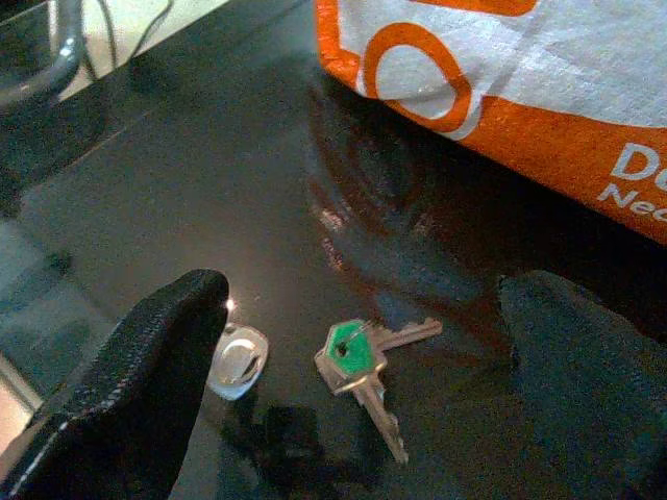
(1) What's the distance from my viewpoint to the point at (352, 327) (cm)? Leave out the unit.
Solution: 16.5
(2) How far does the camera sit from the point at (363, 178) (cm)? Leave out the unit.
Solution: 22.1
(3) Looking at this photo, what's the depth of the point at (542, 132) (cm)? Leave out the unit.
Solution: 17.4
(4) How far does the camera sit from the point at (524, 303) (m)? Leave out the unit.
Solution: 0.093
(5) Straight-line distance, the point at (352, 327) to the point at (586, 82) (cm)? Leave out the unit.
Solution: 12.2
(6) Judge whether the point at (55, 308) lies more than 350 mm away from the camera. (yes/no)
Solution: no
